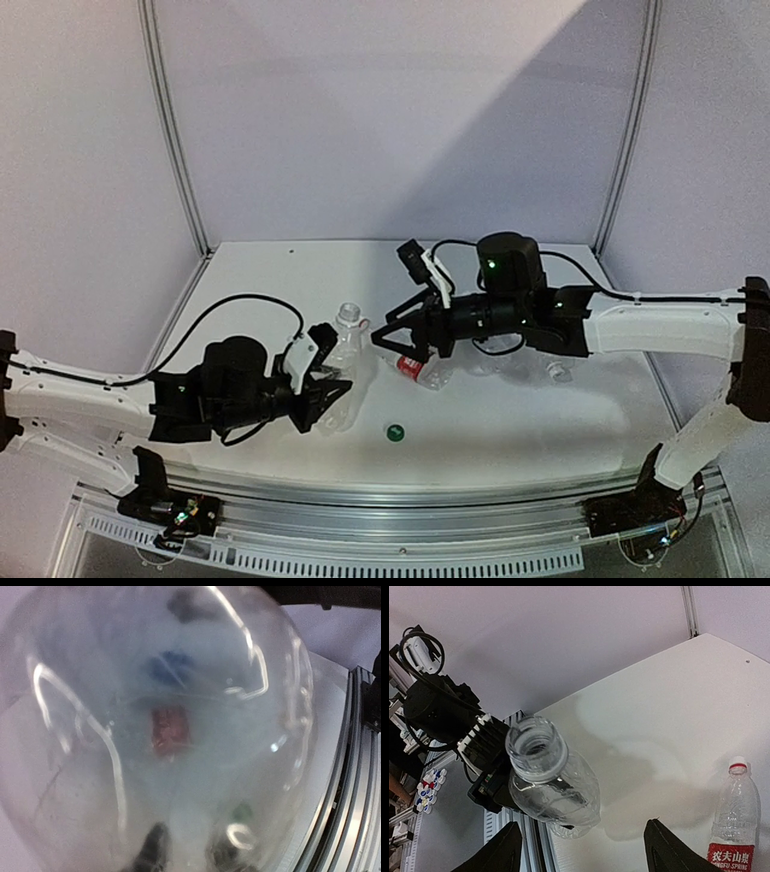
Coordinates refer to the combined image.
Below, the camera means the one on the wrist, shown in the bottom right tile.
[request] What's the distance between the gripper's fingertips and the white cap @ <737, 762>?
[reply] 287 mm from the fingertips.
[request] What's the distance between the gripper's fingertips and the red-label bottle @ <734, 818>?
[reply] 285 mm from the fingertips.
